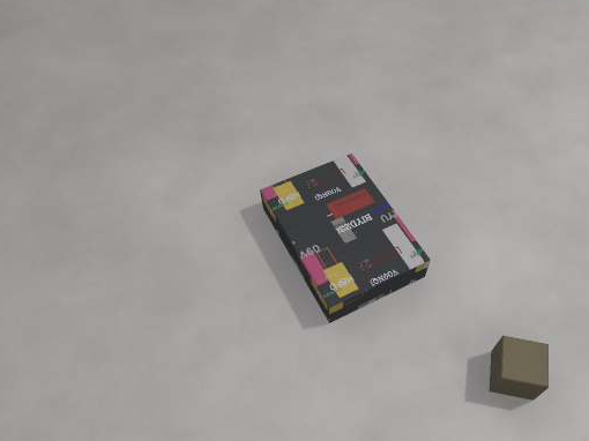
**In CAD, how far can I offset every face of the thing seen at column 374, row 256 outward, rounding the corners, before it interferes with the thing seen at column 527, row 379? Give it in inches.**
2

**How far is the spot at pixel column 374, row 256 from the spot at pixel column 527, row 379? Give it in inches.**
4

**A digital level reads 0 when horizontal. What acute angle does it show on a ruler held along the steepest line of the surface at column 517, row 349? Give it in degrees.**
0

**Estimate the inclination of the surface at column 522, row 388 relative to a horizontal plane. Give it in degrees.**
89

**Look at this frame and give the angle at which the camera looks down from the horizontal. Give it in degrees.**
54

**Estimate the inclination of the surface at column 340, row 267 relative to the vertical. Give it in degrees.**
90

